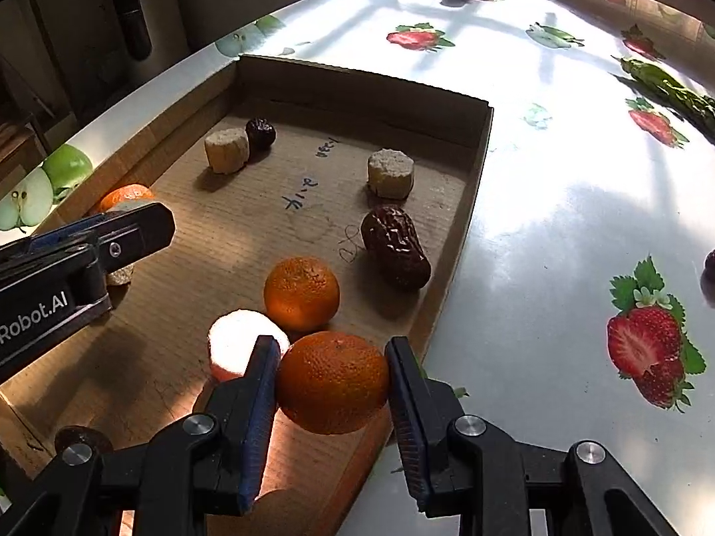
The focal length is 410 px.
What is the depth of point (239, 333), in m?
0.149
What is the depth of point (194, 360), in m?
0.175
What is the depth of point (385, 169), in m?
0.225
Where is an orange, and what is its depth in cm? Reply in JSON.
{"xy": [332, 380], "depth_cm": 10.1}
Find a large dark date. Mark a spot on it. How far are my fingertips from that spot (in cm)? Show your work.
Where the fingertips would meet: at (331, 352), depth ≈ 12.9 cm
Large dark date: at (388, 229), depth ≈ 18.9 cm
Forward = object depth - fingertip depth = 18.9 - 12.9 = 6.0 cm
Right of the fingertips ≈ 2.7 cm
Down from the fingertips ≈ -4.1 cm
Total distance = sqrt(forward^2 + right^2 + down^2) = sqrt(6.0^2 + 2.7^2 + (-4.1)^2) = 7.8 cm
